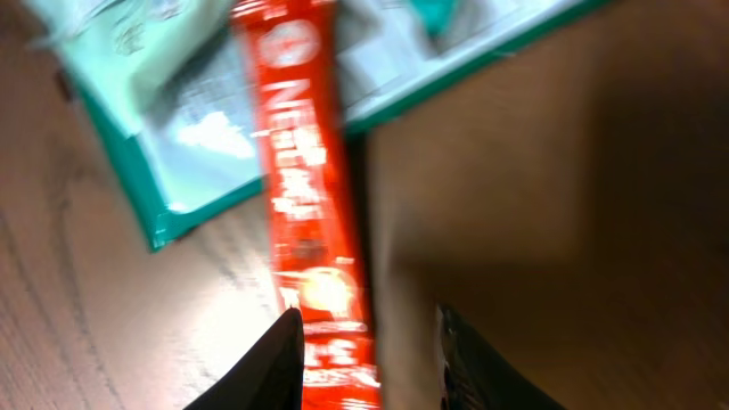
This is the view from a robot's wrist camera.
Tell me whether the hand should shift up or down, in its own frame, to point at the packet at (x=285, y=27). Up.
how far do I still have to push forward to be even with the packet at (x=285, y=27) 2.4 inches.
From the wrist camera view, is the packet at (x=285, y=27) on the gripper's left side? Yep.
